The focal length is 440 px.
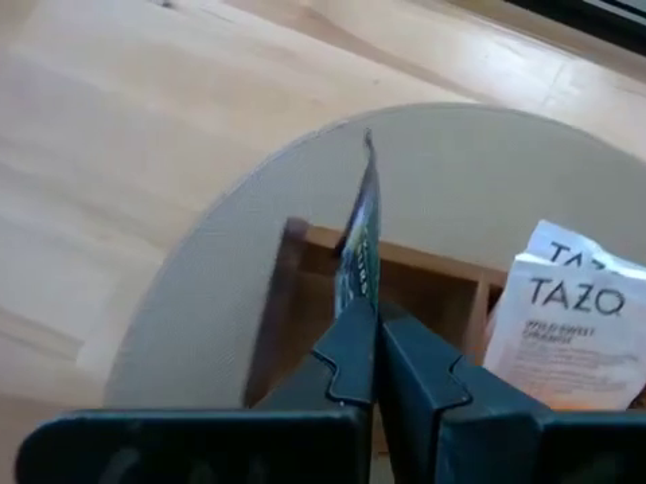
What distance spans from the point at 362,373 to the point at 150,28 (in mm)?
263

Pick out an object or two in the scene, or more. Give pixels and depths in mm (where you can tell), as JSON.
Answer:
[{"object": "dark sachet", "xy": [361, 242]}, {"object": "white sachet", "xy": [584, 320], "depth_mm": 159}]

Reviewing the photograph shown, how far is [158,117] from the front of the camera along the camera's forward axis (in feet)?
0.784

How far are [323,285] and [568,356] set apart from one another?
0.349 ft

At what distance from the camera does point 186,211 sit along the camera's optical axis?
22.2cm

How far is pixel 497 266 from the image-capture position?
0.231 m

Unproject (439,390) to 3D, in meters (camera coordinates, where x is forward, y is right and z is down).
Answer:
(0.063, 0.017, 0.022)

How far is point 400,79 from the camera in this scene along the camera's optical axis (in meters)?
0.267

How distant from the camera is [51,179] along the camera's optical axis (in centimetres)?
22.0

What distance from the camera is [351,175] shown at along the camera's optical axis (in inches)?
9.45

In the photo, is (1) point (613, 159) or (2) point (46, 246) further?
(1) point (613, 159)

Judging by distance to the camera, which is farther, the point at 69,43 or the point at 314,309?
the point at 69,43

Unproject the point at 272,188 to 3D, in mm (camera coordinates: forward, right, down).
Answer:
(232, -26, -28)

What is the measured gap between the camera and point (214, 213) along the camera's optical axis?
0.223 m

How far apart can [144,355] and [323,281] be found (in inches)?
3.42

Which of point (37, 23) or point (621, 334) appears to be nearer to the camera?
point (621, 334)

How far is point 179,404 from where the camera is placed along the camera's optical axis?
0.191 meters

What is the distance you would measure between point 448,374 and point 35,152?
9.32 inches
